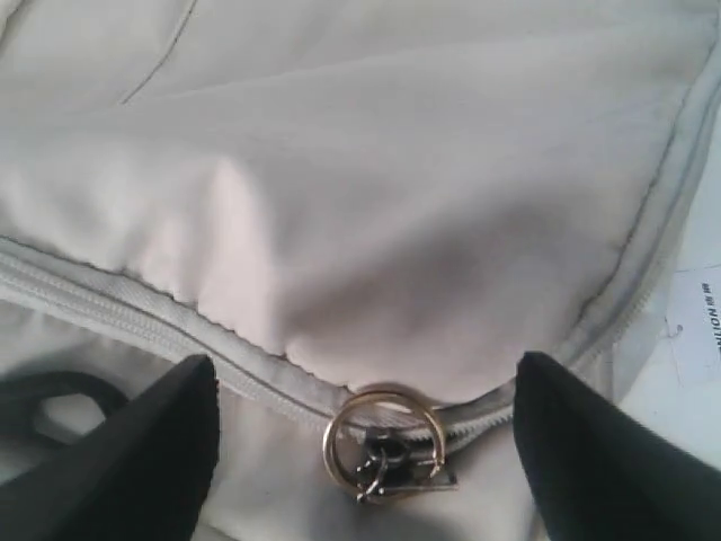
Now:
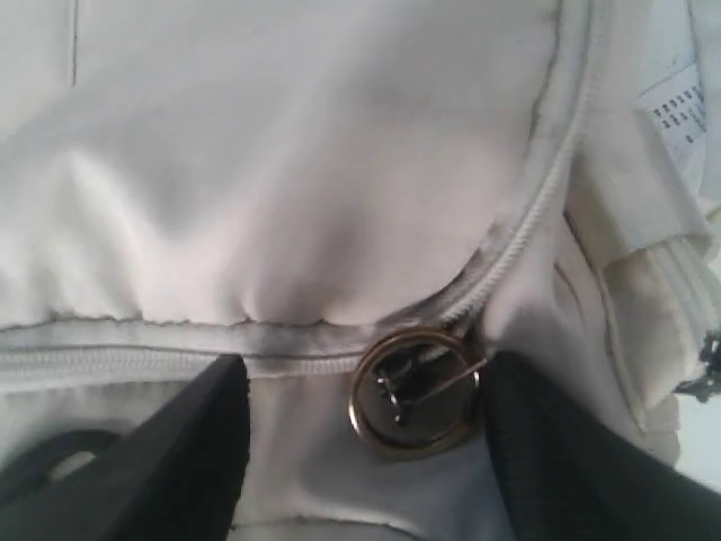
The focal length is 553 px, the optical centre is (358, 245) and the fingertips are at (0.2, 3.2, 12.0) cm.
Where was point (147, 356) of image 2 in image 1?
[184, 342]
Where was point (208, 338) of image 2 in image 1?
[245, 355]
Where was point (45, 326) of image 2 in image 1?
[113, 275]
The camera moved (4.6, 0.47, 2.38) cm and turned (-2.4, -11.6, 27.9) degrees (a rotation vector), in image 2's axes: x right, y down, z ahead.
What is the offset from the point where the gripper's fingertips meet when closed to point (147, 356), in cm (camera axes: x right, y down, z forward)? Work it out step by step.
Same point in image 1: (184, 342)
Lens distortion: small
Without the rotation = (184, 342) rotated by (2.4, 11.6, -27.9) degrees = (355, 357)
Parallax in x = 355 - 147 = 208 px
Pixels from centre = 355 - 358 = -3 px
Depth = (focal length * move right - pixels from centre * move ahead) / parallax = (553 * 4.6 - (-3) * 2.38) / 208 = (2543.8 - (-7.14)) / 208 = 2550.94 / 208 = 12.3 cm
Right of the camera = (x - centre x) * depth / focal length = (147 - 358) * 12.3 / 553 = -4.7 cm
Down from the camera = (y - centre y) * depth / focal length = (356 - 245) * 12.3 / 553 = 2.5 cm
From the fingertips = (right, down, depth) - fingertips = (-4.7, 2.5, 12.3) - (0.2, 3.2, 12.0) = (-4.9, -0.7, 0.3) cm
Is that point where the fingertips would close? maybe
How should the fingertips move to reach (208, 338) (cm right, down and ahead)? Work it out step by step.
Same point in image 1: (245, 355)
Lens distortion: small
Without the rotation = (245, 355) rotated by (2.4, 11.6, -27.9) degrees = (412, 344)
Parallax in x = 412 - 208 = 204 px
Pixels from centre = 412 - 358 = 54 px
Depth = (focal length * move right - pixels from centre * move ahead) / parallax = (553 * 4.6 - 54 * 2.38) / 204 = (2543.8 - 128.52) / 204 = 2415.28 / 204 = 11.8 cm
Right of the camera = (x - centre x) * depth / focal length = (208 - 358) * 11.8 / 553 = -3.2 cm
Down from the camera = (y - centre y) * depth / focal length = (338 - 245) * 11.8 / 553 = 2.0 cm
From the fingertips = (right, down, depth) - fingertips = (-3.2, 2.0, 11.8) - (0.2, 3.2, 12.0) = (-3.4, -1.2, -0.2) cm
Is that point where the fingertips would close? maybe
